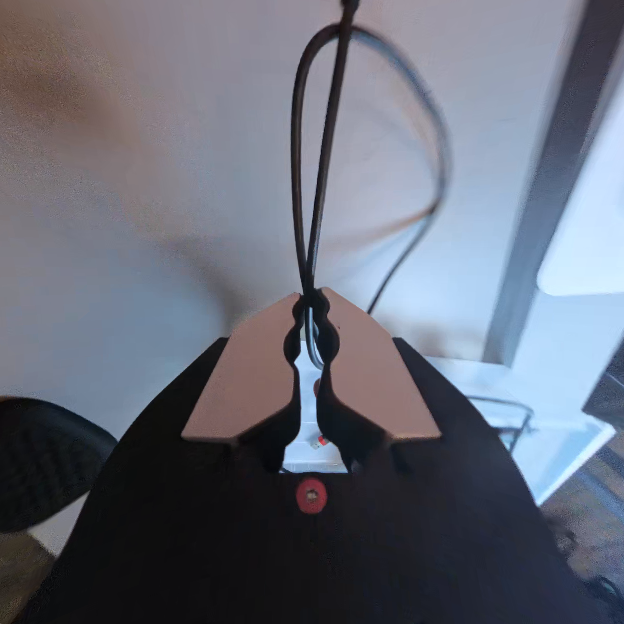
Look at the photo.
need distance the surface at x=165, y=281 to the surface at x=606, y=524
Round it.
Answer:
~447 cm
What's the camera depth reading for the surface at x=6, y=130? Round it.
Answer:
That's 16 cm.
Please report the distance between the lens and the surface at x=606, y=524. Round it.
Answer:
That's 263 cm.
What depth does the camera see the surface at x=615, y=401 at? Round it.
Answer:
111 cm.
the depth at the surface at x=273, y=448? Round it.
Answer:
Roughly 7 cm.
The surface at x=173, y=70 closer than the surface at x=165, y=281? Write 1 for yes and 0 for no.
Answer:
1
